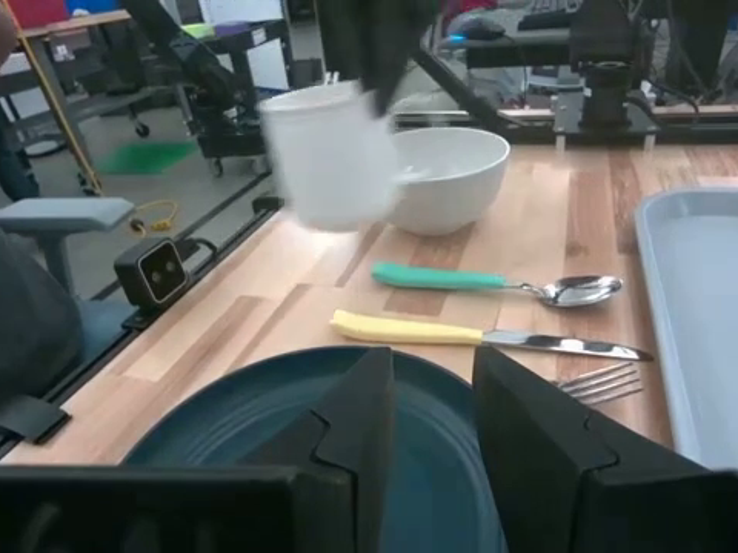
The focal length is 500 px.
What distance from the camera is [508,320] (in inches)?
14.46

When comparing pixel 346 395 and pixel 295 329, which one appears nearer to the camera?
pixel 346 395

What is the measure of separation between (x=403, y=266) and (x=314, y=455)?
369mm

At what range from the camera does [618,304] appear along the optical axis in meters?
0.36

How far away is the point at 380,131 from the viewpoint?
324 millimetres

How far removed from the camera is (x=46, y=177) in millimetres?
3391

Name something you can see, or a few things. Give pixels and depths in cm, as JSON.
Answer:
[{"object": "dark navy round plate", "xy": [262, 415], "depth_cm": 29.2}]

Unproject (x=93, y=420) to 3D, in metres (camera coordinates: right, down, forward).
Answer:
(-0.183, 0.096, 0.335)

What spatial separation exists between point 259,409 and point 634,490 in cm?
26.7

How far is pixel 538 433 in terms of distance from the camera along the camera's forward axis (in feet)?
0.23

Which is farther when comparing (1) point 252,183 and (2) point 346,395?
(1) point 252,183

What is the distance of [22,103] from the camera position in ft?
10.85

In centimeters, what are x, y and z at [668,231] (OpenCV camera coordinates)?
(26.8, -4.1, 43.9)

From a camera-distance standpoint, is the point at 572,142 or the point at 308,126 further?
the point at 572,142

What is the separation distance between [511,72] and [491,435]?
3.930 ft

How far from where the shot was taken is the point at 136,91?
3.60 metres

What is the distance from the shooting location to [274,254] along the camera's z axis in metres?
0.50

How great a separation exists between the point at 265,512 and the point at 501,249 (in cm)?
44.1
